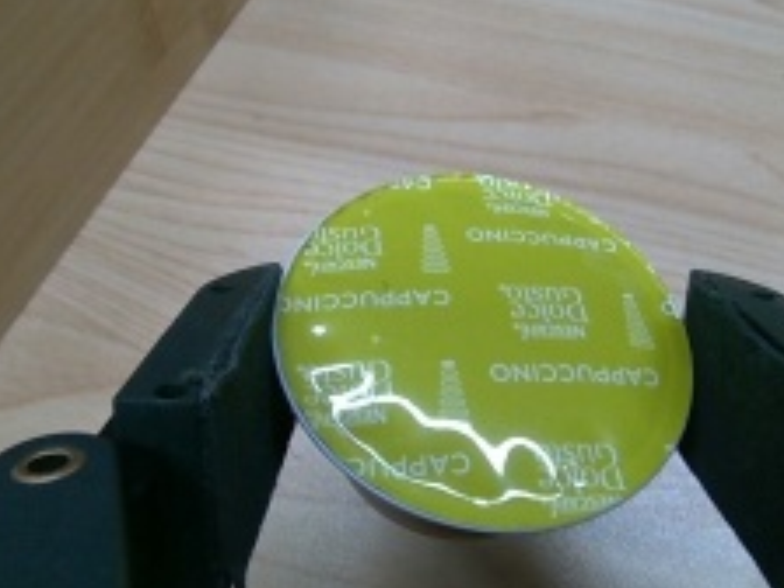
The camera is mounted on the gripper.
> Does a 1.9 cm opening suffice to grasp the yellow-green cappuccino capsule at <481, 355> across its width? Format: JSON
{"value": false}
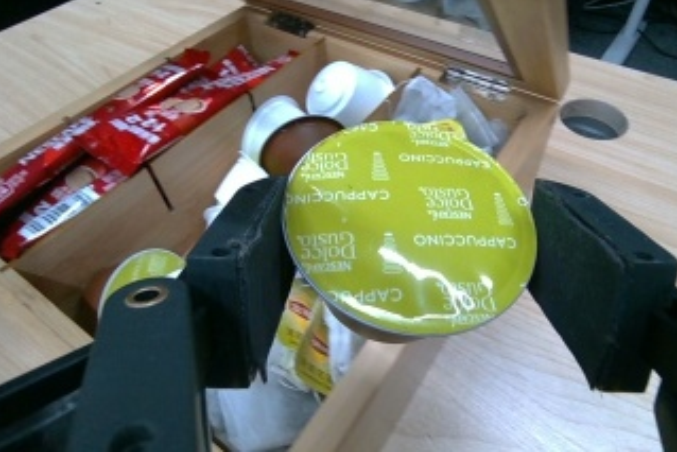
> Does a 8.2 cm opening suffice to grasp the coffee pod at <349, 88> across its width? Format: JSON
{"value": true}
